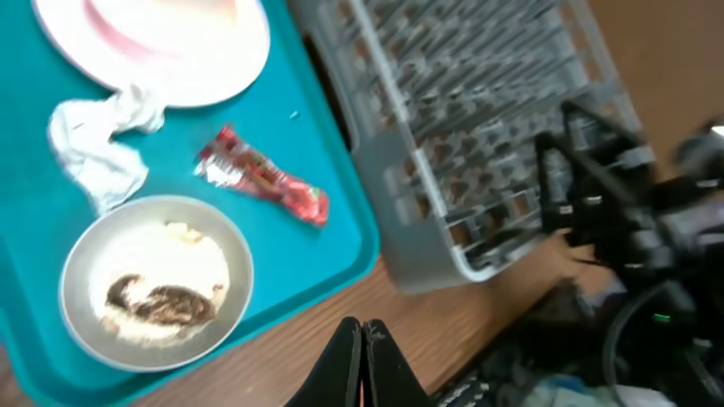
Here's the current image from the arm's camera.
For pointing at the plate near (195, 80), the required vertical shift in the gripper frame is up.
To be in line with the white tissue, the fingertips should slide 20.1 cm left.
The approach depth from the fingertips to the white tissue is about 19.5 cm.
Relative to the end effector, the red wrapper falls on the left.
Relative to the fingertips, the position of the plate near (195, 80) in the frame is higher.
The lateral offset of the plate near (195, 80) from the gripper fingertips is 15.4 cm left.
